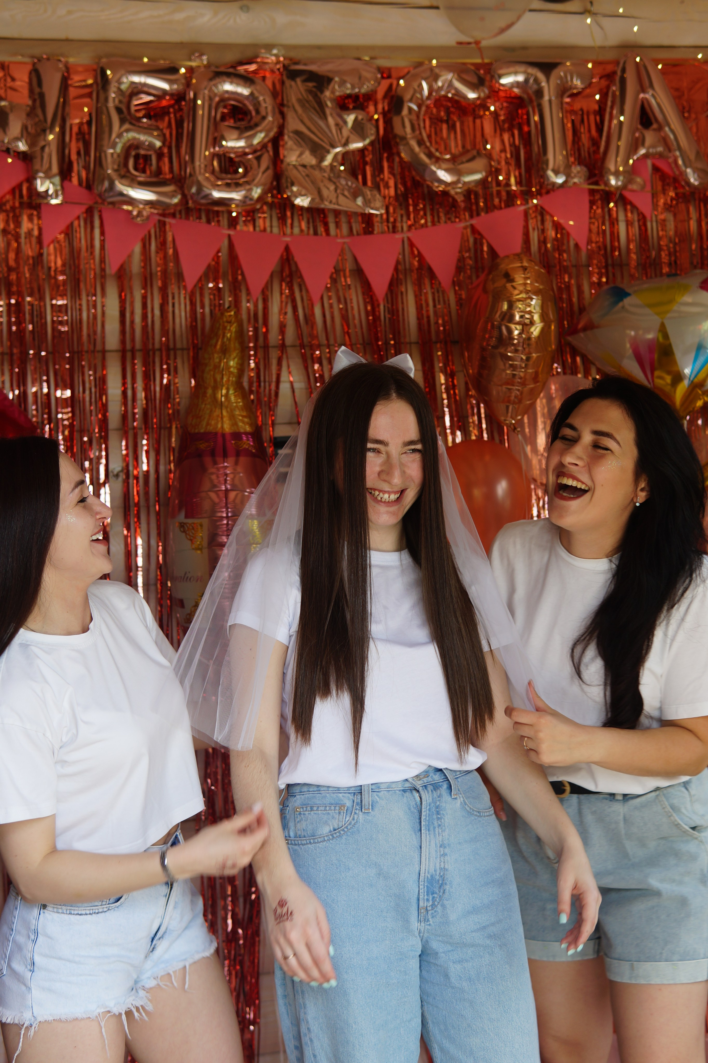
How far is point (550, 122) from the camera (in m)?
3.212
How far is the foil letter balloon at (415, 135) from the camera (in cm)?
321.1
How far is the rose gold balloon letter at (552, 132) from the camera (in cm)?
325.0
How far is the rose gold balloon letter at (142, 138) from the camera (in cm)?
310.3
